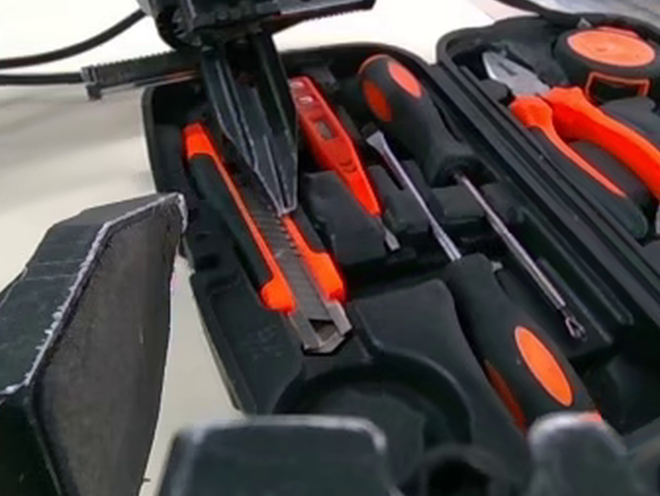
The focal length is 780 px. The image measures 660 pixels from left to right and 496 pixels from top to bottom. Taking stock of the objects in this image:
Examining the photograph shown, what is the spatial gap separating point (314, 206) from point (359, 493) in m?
0.264

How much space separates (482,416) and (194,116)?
7.48 inches

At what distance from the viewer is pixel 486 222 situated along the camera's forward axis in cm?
31.1

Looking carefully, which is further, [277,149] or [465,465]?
[277,149]

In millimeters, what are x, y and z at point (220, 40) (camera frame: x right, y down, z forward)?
(-43, -82, 304)

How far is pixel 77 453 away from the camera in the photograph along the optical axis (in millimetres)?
66

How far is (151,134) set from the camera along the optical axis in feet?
1.062

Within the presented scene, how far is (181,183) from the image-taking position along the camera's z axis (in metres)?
0.317

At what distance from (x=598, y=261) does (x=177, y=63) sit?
0.194 m

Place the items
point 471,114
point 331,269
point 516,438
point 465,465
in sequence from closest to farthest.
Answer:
point 465,465
point 516,438
point 331,269
point 471,114

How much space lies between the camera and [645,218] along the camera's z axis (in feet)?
1.034

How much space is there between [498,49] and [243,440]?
391mm

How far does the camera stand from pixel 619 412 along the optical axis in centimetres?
25.3

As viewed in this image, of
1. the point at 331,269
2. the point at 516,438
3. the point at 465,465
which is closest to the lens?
the point at 465,465

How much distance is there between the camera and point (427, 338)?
0.859 feet

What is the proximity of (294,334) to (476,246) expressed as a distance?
8.9 centimetres

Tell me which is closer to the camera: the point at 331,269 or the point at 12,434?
the point at 12,434

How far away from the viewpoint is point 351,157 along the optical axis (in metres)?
0.334

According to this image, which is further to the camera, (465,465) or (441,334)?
(441,334)

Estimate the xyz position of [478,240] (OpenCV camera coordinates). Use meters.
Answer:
(0.060, -0.003, 0.308)

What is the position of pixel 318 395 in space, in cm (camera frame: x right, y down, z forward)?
(-0.3, 4.7, 25.2)

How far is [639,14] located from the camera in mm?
489

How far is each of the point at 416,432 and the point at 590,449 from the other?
199mm
